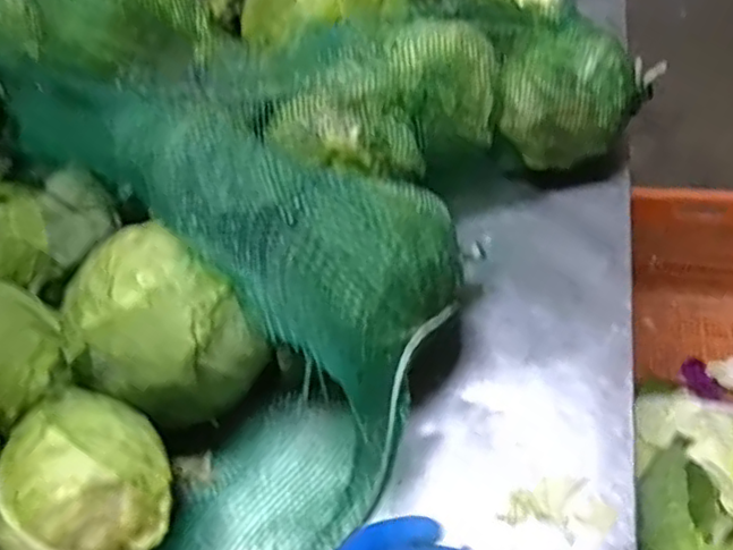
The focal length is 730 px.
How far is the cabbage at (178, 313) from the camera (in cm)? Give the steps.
Endpoints: (80, 266), (239, 402)
True span ~ 16.1 cm
Span in pixels = sqrt((239 - 80)**2 + (402 - 266)**2) = 209 px
Depth = focal length * true span / span in pixels = 730 * 16.1 / 209 = 56.2 cm
